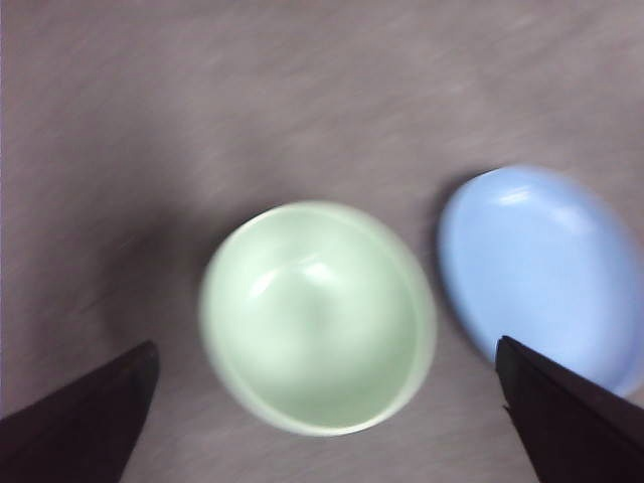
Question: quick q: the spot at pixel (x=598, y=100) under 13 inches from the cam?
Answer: Nope

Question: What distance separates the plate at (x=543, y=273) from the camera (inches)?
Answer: 15.7 inches

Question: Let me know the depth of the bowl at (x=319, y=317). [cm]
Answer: 32.0 centimeters

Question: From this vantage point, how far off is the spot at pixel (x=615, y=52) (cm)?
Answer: 59.5 centimeters

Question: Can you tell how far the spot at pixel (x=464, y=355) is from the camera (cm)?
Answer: 34.9 centimeters

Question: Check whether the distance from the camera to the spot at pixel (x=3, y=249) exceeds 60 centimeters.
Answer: Nope

